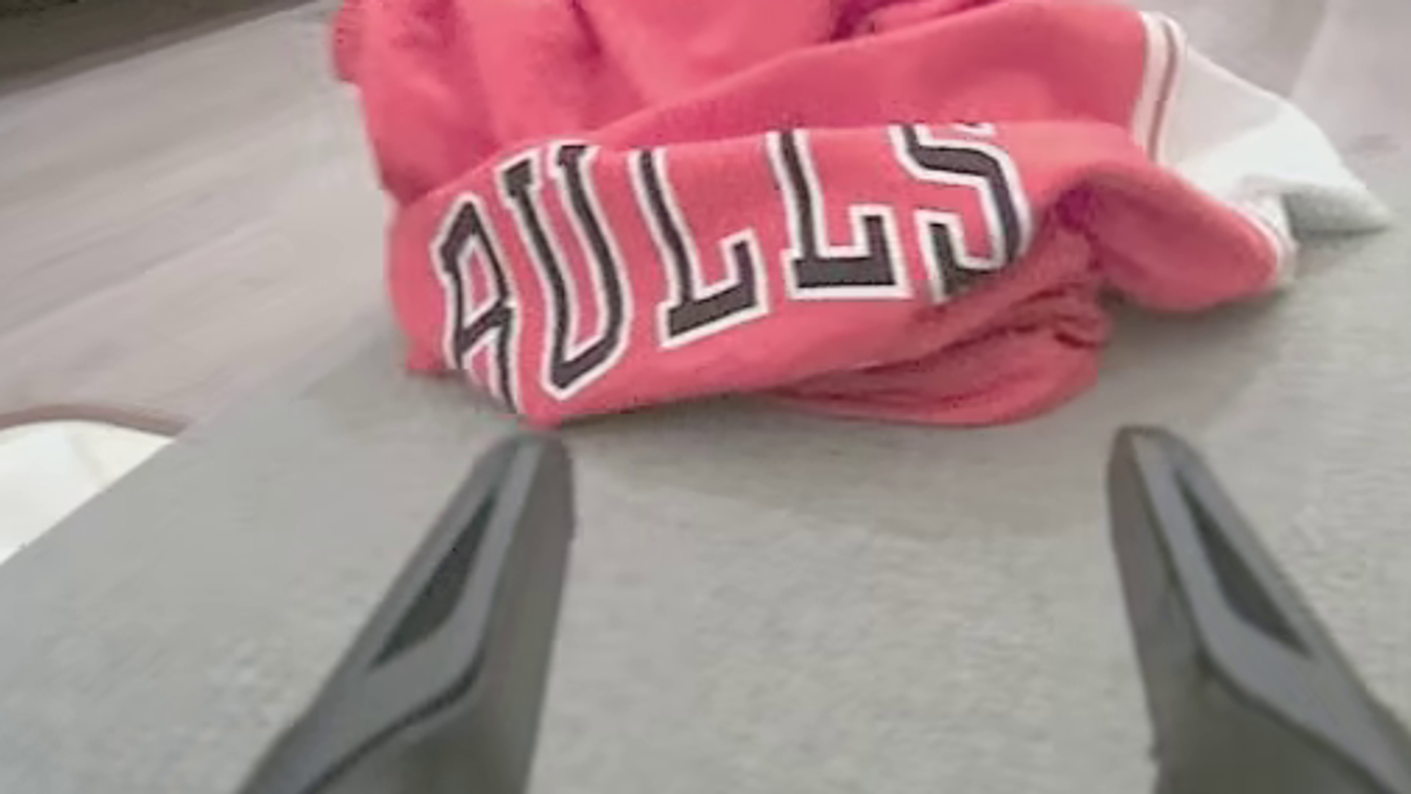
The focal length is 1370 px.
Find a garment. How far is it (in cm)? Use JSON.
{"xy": [786, 166], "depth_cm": 29.6}
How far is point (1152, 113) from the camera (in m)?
0.361
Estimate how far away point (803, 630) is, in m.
0.254
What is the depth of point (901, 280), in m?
0.279
